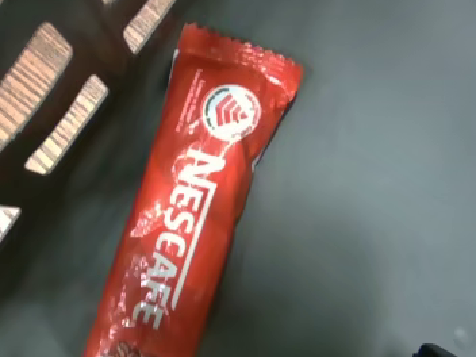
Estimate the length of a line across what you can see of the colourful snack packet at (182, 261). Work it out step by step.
Actual size: about 2.7 cm
Edge pixels: (122, 241), (221, 274)
Apparent size = sqrt((221 - 122)^2 + (274 - 241)^2) = 104 px
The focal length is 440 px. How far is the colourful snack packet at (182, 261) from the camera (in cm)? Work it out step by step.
Depth = focal length * actual size / apparent size = 440 * 2.7 / 104 = 11.4 cm
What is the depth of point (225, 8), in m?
0.121
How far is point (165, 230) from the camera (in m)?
0.109
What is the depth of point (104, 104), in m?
0.108
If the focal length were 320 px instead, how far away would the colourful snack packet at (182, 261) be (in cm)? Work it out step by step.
Depth = focal length * actual size / apparent size = 320 * 2.7 / 104 = 8.3 cm
